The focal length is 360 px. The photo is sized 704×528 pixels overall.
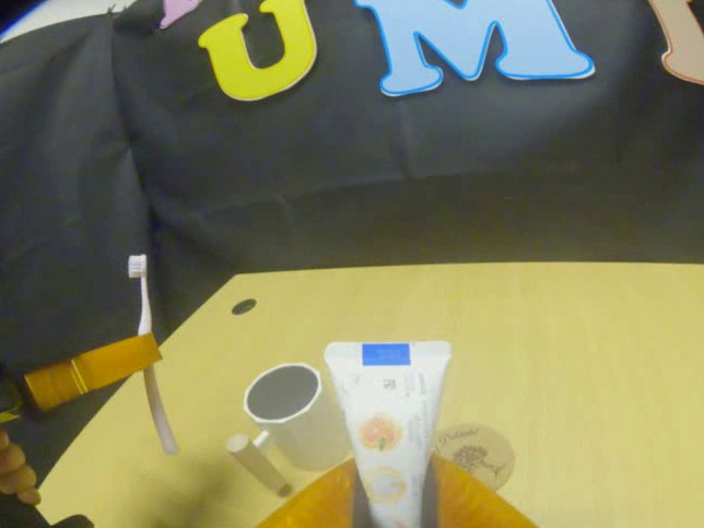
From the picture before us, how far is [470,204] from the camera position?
560mm

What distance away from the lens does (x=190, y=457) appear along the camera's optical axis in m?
0.35

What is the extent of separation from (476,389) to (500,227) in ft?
1.10

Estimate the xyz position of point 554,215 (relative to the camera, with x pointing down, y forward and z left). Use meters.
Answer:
(-0.103, 0.510, -0.331)

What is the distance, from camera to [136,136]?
750 mm

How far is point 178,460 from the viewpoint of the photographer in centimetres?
34.3

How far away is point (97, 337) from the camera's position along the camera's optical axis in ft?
2.29

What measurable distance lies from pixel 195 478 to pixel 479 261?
1.955 ft

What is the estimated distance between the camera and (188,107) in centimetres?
65.3

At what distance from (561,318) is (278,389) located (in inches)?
15.12

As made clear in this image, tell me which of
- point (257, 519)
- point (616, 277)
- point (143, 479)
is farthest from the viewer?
point (616, 277)

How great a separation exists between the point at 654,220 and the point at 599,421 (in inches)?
16.61

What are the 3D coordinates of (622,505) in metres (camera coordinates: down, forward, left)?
(0.217, 0.154, -0.221)

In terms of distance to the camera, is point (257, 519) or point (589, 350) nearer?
point (257, 519)

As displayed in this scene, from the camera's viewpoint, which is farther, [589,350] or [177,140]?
[177,140]

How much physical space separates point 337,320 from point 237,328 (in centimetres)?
20.7

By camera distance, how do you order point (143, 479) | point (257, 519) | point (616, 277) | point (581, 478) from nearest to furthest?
point (581, 478), point (257, 519), point (143, 479), point (616, 277)

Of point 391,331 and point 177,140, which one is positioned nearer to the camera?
point 391,331

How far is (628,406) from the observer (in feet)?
0.82

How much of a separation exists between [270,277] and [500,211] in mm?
545

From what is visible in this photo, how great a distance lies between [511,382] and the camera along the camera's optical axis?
34.2cm

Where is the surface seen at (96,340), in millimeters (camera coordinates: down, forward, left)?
(180, 693, 652)

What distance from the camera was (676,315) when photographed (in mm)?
339
